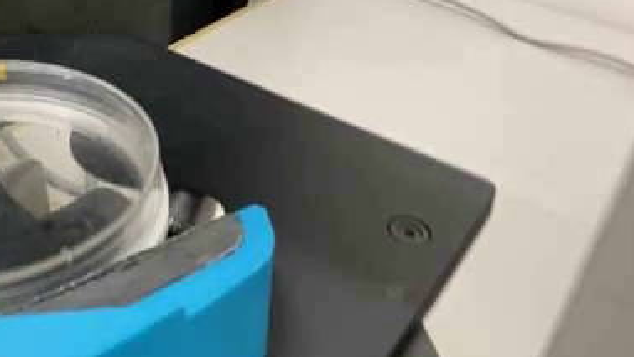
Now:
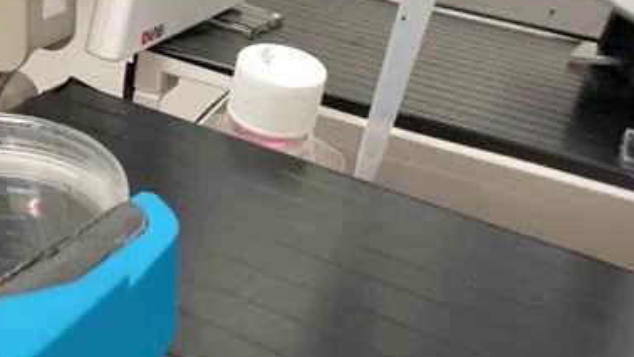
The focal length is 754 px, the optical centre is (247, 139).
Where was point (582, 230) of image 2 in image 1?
out of view
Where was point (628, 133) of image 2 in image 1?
out of view
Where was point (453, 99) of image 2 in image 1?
out of view
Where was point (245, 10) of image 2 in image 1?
out of view
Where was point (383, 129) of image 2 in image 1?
out of view
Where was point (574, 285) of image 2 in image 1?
out of view
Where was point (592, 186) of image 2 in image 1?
out of view
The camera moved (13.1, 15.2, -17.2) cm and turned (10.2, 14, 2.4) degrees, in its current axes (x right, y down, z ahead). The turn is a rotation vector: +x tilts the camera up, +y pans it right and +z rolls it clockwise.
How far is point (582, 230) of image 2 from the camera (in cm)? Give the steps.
In image 1: out of view, so can't triangulate
Depth ~ 33.9 cm
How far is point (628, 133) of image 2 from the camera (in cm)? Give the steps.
In image 1: out of view, so can't triangulate
Depth ~ 37.8 cm
